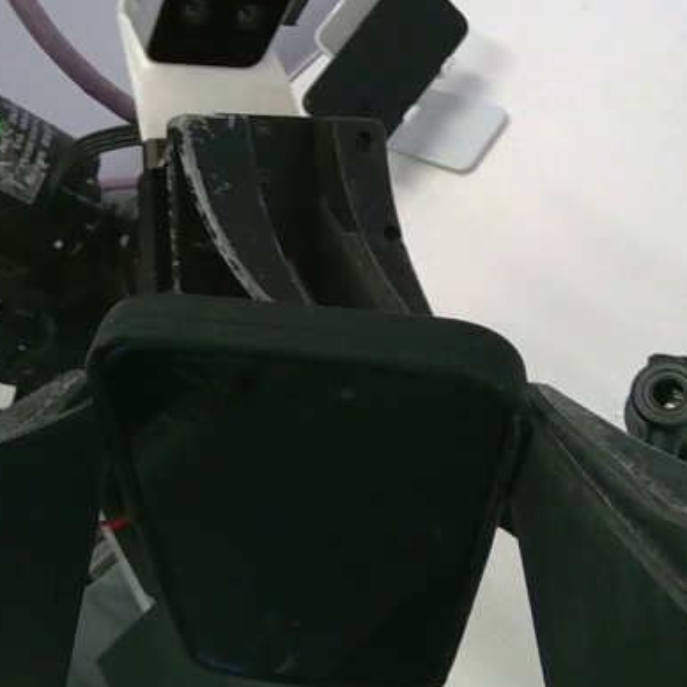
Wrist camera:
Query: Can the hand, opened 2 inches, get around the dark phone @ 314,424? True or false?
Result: false
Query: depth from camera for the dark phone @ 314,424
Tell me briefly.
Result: The dark phone @ 314,424 lies at roughly 12.1 centimeters from the camera.
